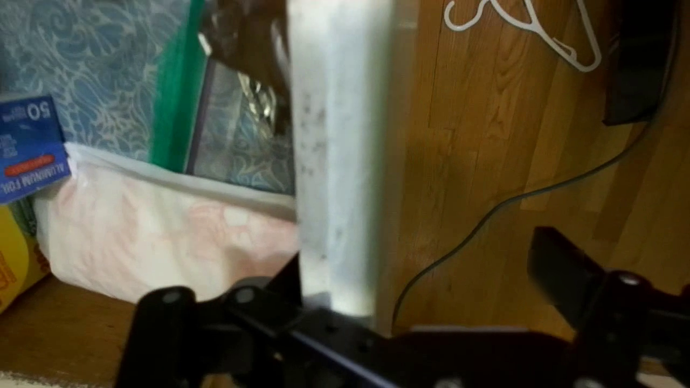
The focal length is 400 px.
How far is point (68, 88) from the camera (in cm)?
19.5
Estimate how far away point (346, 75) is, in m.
0.09
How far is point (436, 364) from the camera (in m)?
0.07
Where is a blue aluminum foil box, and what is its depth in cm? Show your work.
Location: (34, 166)
Endpoints: (28, 97), (35, 191)
Apparent size = √((35 − 28)² + (191 − 97)²) = 94 px
Real size ≈ 4.5 cm
Depth = focal length × real size ÷ apparent size = 400 × 4.5 ÷ 94 = 19.1 cm
